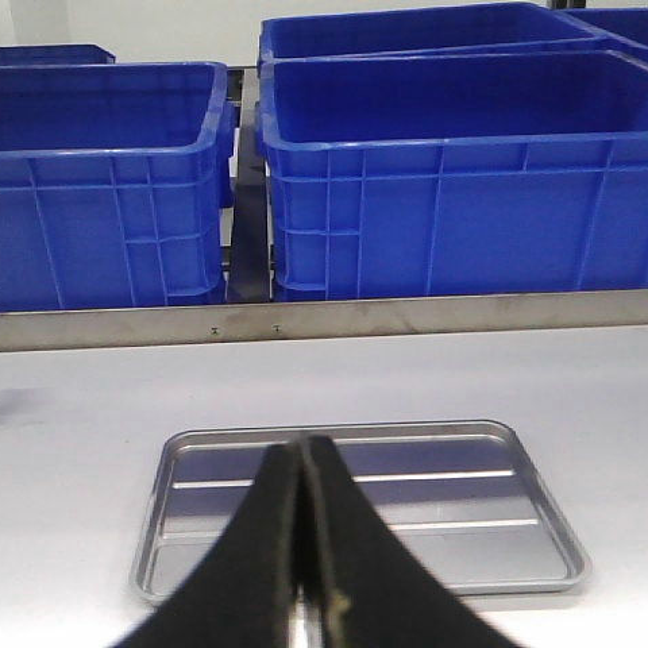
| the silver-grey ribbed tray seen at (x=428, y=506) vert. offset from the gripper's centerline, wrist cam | 0.180 m down |
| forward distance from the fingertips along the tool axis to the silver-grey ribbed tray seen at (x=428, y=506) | 0.235 m |
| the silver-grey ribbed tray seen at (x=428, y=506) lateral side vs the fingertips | right |
